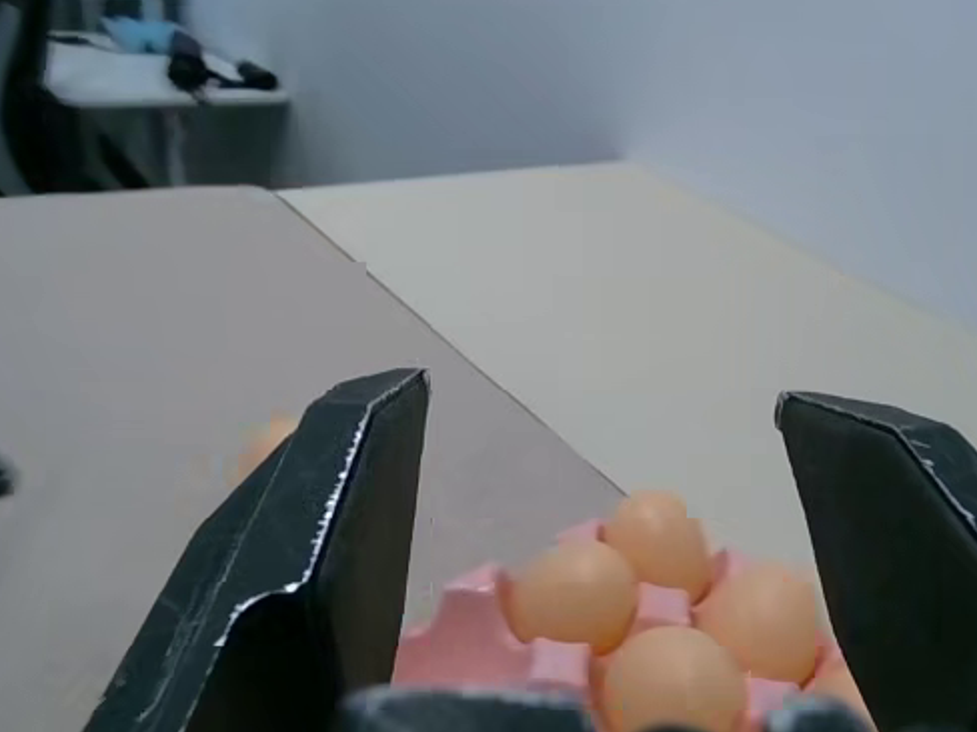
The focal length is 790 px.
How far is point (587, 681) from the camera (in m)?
0.234
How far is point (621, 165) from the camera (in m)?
0.828
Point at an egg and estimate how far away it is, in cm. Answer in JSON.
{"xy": [649, 529], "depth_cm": 27.5}
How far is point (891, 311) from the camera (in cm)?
59.5
